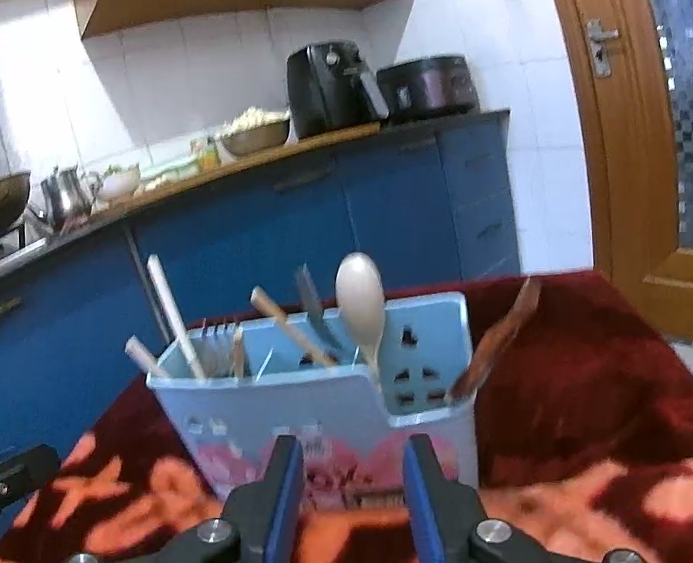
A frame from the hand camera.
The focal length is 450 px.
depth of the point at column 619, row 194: 120.6 cm.
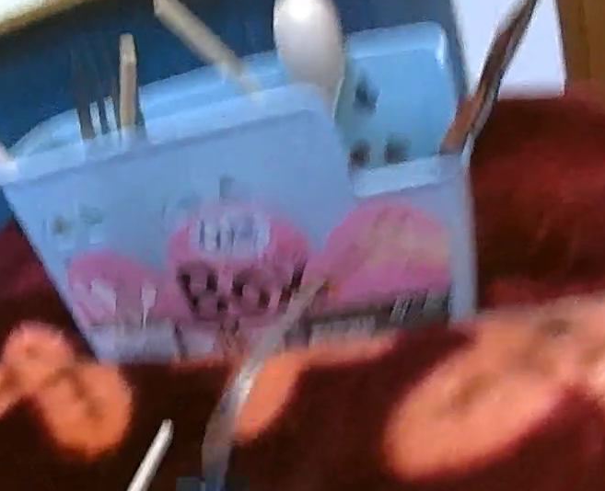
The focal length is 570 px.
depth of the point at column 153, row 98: 25.2 cm.
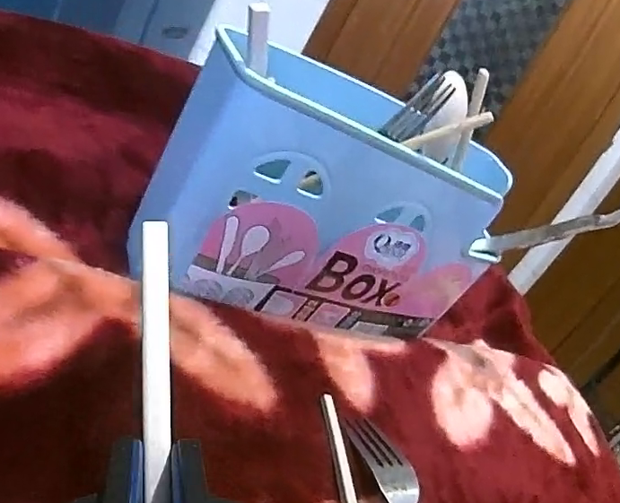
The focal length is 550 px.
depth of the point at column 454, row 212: 25.7 cm.
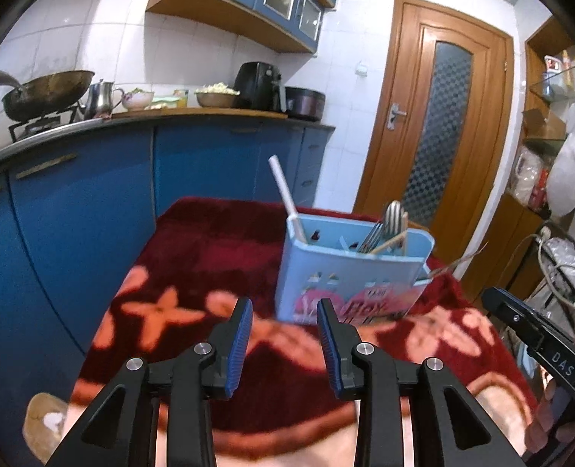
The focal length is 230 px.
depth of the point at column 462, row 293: 35.0 cm.
